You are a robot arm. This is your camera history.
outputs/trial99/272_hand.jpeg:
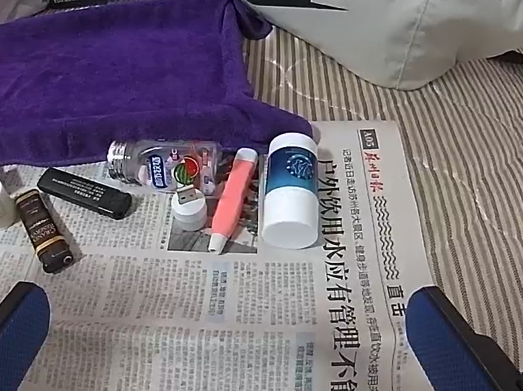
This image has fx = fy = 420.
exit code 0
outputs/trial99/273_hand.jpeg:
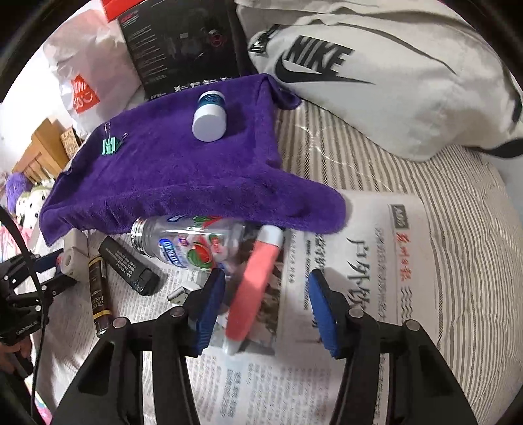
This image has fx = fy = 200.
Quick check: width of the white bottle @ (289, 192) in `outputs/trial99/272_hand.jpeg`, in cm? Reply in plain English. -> Just about 4 centimetres.
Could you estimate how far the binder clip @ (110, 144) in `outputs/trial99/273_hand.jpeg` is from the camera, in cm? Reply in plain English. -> Approximately 23 centimetres.
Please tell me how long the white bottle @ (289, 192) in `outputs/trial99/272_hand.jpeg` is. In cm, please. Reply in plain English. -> I'd put the white bottle @ (289, 192) in `outputs/trial99/272_hand.jpeg` at 8 centimetres.
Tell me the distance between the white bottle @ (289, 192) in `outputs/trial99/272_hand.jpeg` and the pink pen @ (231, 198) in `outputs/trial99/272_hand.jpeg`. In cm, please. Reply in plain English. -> I'd say 5 centimetres.
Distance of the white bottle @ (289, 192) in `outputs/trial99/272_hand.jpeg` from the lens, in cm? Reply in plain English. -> The camera is 26 centimetres from the white bottle @ (289, 192) in `outputs/trial99/272_hand.jpeg`.
